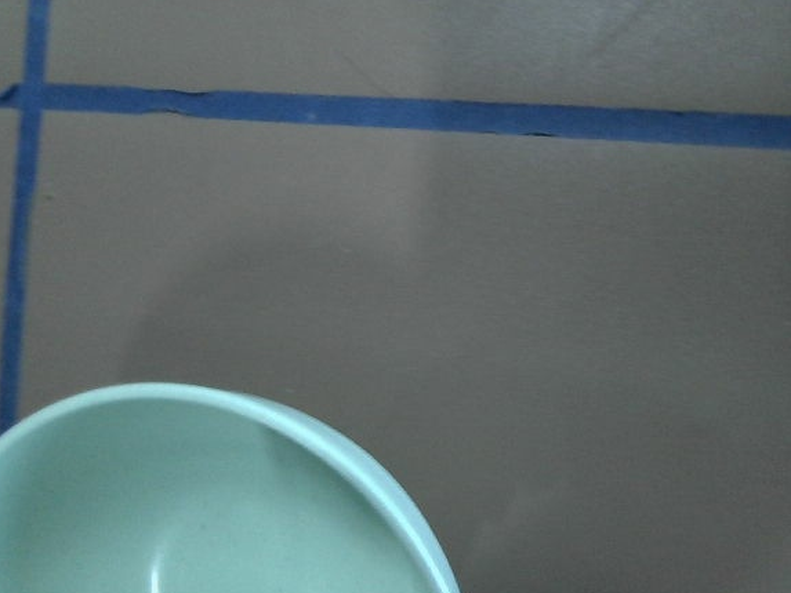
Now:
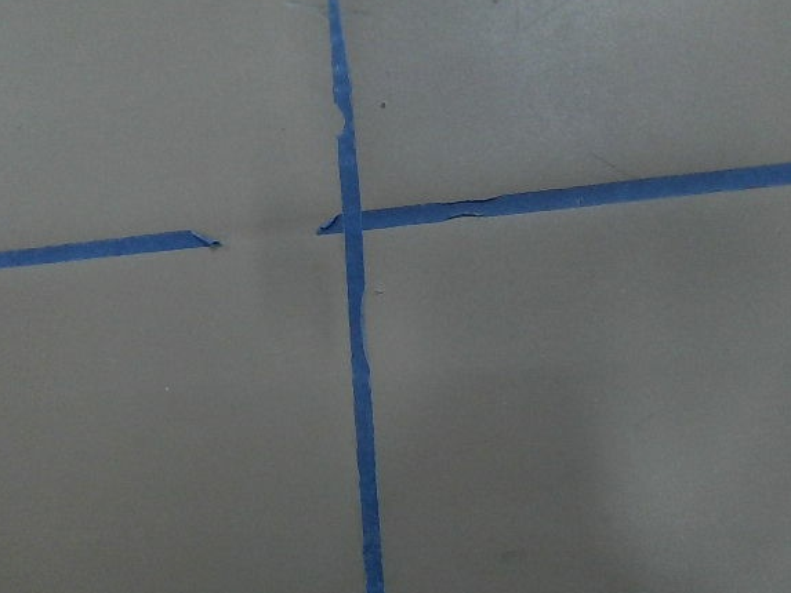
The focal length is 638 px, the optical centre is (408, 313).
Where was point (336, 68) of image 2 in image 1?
out of view
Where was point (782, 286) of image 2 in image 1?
[549, 279]
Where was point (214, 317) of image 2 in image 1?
out of view
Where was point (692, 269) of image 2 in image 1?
[438, 236]
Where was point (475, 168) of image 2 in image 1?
[191, 48]
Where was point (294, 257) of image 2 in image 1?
out of view
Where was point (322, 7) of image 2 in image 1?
out of view
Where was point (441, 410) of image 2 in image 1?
[100, 366]
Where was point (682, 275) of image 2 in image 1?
[424, 241]
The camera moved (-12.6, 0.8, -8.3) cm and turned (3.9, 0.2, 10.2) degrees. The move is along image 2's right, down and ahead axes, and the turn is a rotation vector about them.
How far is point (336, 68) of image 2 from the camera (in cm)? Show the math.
In image 1: out of view, so can't triangulate
Estimated depth ≈ 33.0 cm
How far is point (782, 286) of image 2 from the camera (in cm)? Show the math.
In image 1: (549, 279)
Lens distortion: small
Without the rotation = (549, 279) rotated by (-3.9, -0.2, -10.2) degrees = (542, 298)
Disparity in x = 542 - 782 = -240 px
Pixels from centre = 542 - 408 = 134 px
Depth = (focal length × move right - pixels from centre × move ahead) / disparity = (638 × (-12.6) - 134 × (-8.3)) / (-240) = (-8038.8 - (-1112.2)) / (-240) = -6926.6 / (-240) = 28.9 cm
